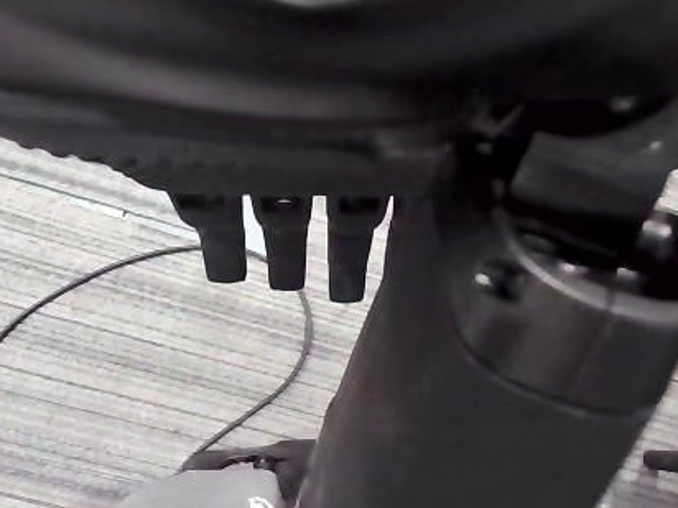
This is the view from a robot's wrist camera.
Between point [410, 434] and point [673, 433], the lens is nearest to point [410, 434].
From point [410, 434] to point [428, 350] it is 0.5 in.
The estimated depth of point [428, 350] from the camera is 2.6 in.
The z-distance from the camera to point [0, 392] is 22.3 in.
